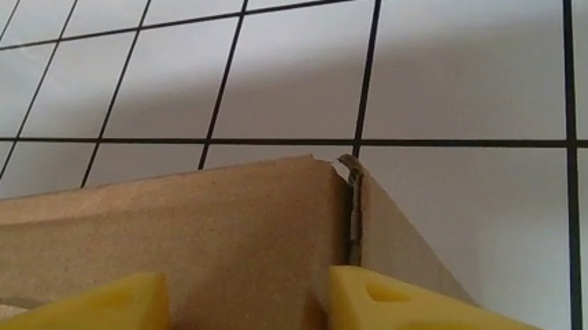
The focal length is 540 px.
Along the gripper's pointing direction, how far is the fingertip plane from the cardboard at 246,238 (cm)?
About 1.0 cm along the axis.
